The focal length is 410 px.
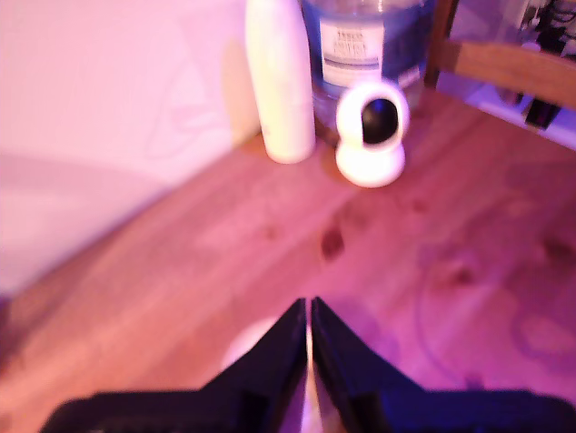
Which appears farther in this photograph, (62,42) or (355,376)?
(62,42)

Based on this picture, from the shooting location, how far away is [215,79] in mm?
490

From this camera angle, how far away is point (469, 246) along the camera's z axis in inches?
16.31

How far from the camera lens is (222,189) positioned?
1.642ft

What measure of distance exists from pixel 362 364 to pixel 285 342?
0.020 metres

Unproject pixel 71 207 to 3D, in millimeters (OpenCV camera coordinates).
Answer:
(-240, -10, 460)

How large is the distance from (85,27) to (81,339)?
28.7cm

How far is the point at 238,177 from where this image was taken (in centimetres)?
51.0

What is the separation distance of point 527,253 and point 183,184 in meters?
0.387

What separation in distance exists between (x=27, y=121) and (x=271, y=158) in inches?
10.31

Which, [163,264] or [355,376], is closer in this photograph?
[355,376]

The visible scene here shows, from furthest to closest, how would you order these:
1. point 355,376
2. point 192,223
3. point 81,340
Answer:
point 192,223, point 81,340, point 355,376

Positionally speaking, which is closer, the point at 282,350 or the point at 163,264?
the point at 282,350

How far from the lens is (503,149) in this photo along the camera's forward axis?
1.612 feet

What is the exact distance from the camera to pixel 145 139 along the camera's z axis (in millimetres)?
475

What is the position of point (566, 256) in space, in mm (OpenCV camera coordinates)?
(265, 38, 396)

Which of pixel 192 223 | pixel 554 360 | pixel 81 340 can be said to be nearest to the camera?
pixel 554 360

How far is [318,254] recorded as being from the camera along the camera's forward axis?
1.402 ft

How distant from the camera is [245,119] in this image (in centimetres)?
55.9

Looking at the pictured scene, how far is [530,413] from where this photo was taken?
0.052 metres

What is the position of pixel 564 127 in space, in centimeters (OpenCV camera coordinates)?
(39.7, -12.8, 59.7)

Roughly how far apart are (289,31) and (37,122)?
248mm

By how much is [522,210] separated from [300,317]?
400mm
